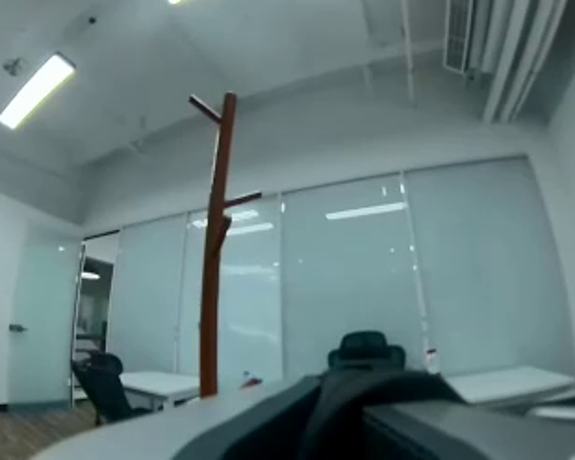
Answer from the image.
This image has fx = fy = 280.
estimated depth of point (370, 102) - 265 cm.
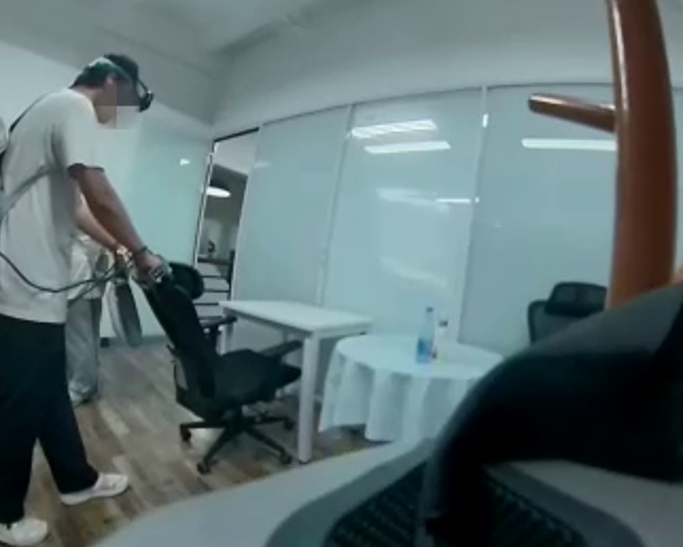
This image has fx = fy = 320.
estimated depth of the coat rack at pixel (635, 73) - 10 cm.
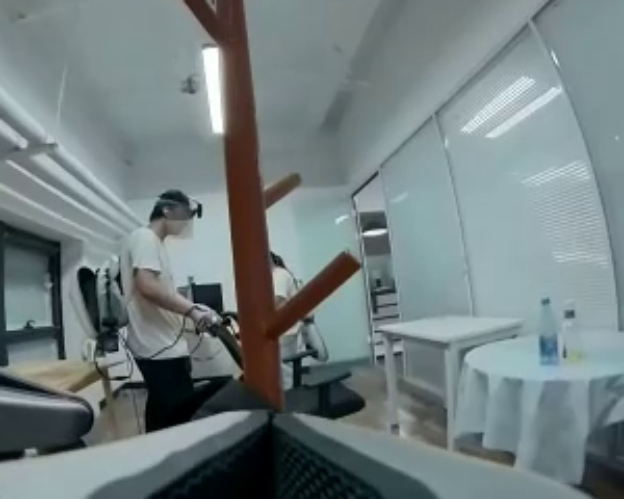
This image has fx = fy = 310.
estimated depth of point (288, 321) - 24 cm.
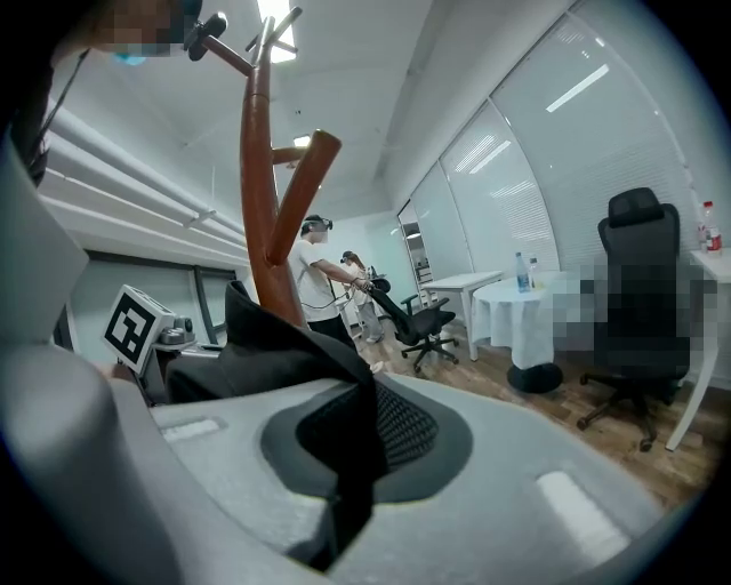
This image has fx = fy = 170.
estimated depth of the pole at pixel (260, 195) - 12 cm.
